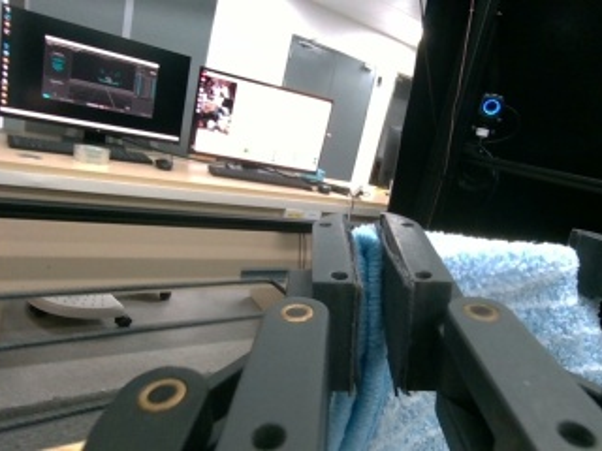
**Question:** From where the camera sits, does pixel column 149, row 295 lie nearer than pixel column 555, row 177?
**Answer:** no

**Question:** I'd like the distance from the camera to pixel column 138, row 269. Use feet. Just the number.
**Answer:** 4.7

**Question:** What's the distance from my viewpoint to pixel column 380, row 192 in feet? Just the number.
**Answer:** 7.1

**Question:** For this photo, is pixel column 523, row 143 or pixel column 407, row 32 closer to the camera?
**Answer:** pixel column 523, row 143

